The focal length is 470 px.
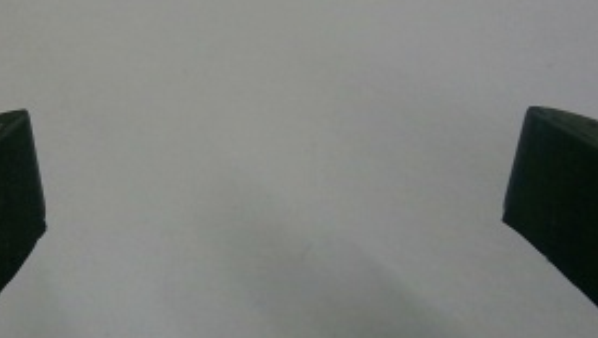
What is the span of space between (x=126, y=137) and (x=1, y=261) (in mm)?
120

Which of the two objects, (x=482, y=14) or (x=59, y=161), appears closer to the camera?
(x=59, y=161)

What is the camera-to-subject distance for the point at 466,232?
153 millimetres

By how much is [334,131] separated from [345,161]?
15mm

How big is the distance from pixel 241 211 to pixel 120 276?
0.04 metres

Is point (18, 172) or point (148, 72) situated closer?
point (18, 172)

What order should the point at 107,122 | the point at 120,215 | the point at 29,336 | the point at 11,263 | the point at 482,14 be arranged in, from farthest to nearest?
the point at 482,14 → the point at 107,122 → the point at 120,215 → the point at 29,336 → the point at 11,263

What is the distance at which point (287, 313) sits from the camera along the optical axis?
0.464 feet

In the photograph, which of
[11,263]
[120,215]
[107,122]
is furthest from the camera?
[107,122]

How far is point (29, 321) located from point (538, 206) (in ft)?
0.47

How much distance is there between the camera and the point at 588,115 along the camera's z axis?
0.578ft

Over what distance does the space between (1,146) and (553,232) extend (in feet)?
0.30

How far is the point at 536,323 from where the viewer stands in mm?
136

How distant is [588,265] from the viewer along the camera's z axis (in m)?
0.08

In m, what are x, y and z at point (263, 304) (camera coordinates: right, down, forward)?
(-0.011, 0.040, 0.143)

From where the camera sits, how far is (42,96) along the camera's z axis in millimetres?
203

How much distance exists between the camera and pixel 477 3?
21.7cm

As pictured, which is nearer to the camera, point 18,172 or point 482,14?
point 18,172

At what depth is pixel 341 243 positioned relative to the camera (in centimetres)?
15.3

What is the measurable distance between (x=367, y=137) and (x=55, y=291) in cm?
12.0

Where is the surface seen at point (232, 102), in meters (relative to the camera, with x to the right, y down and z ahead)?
(-0.028, -0.028, 0.193)

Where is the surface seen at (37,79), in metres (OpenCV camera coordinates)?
(-0.126, -0.043, 0.211)

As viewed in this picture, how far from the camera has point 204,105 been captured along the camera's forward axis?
19.3 centimetres
